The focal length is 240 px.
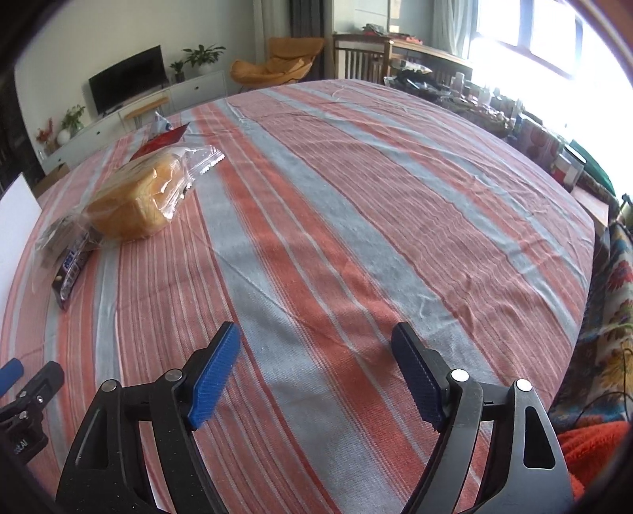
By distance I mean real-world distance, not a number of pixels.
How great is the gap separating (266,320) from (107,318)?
11.9 cm

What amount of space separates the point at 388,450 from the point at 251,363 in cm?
7.9

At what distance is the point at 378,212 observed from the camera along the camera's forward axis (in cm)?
18.0

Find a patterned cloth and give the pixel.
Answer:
(609, 301)

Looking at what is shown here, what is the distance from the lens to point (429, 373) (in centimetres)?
7.1

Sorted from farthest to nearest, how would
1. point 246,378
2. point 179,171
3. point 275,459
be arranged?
point 179,171, point 246,378, point 275,459

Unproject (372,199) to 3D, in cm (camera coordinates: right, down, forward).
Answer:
(4.9, -5.1, 19.1)

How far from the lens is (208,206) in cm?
18.9

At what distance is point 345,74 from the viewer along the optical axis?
1.78 metres

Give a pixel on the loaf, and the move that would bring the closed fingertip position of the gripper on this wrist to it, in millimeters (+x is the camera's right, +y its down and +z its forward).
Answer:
(135, 202), offset (-131, -80, 10)

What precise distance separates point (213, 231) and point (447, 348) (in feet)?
0.56

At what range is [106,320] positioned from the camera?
4.79 inches

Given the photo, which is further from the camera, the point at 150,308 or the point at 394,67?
the point at 394,67

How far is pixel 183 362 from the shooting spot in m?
0.11

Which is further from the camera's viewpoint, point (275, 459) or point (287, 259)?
point (287, 259)

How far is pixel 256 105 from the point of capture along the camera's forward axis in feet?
1.24

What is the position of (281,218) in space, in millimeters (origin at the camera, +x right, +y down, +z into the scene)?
(-23, -32, 176)

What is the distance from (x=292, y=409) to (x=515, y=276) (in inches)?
7.02

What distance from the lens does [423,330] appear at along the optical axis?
12.0 centimetres
